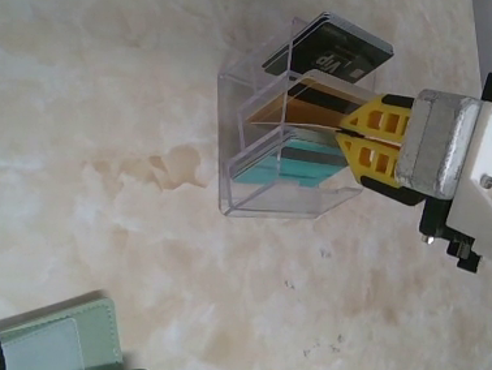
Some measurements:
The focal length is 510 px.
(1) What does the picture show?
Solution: A robotic gripper with yellow fingers is at a clear plastic holder containing several cards, on a beige mottled surface with a green item in the corner.
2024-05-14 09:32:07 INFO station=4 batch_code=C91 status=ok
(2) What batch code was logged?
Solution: The logged batch code is C91.
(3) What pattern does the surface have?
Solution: Mottled, marble-like beige
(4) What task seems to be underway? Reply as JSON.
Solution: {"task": "handling a card at a clear card holder"}
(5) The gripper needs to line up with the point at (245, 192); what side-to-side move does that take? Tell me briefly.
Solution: Should be 0.004 m to the left.
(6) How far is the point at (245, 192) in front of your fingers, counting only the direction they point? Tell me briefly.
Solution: Looks like 0.236 m.
